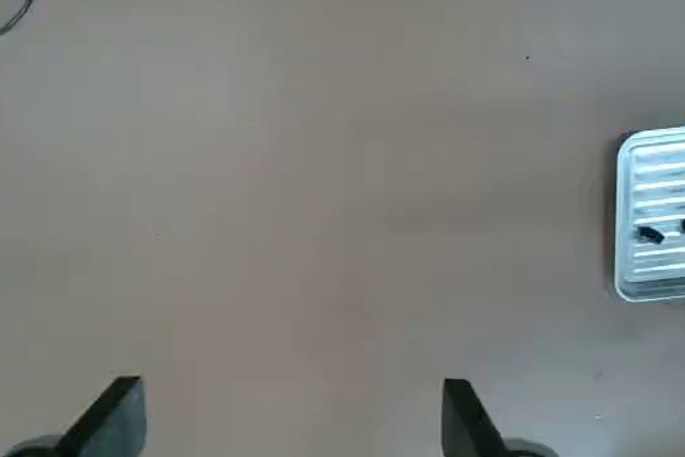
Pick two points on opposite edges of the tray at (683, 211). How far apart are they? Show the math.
Physical size ≈ 19.7 cm
Opposite edges: (676, 128), (676, 298)
Size in pixels = 298 - 128 = 170 px
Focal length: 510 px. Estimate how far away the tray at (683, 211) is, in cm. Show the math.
Depth = focal length * physical size / size in pixels = 510 * 19.7 / 170 = 59.1 cm
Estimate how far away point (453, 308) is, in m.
0.61
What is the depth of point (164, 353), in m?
0.62
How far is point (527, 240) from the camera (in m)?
0.59
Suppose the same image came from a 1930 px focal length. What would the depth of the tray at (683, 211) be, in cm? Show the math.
Depth = focal length * physical size / size in pixels = 1930 * 19.7 / 170 = 223.7 cm
